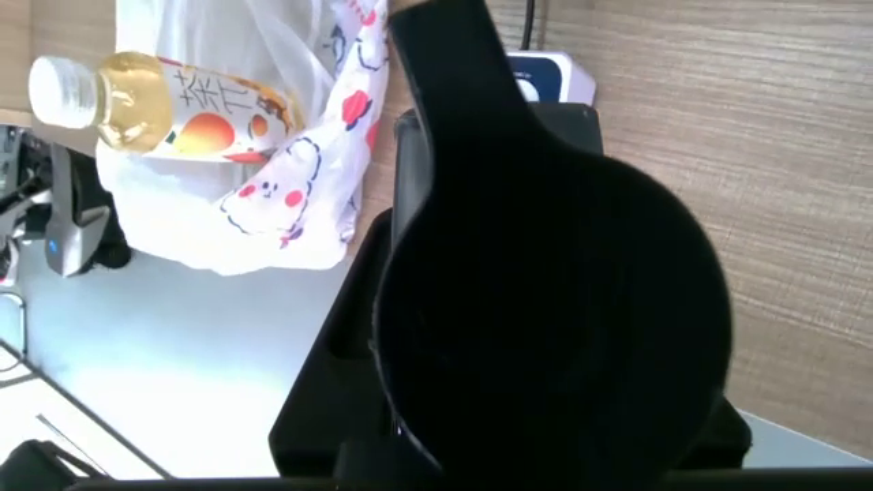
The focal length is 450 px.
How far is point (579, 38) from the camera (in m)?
0.293
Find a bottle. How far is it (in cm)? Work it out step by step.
Pixel: (171, 109)
Edges: (155, 156), (173, 62)
Span in pixels = sqrt((173 - 155)^2 + (156 - 62)^2) = 96 px
True span ≈ 6.5 cm
Distance from the camera = focal length * true span / span in pixels = 450 * 6.5 / 96 = 30.5 cm
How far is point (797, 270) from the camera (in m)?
0.246
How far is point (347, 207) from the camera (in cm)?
36.5
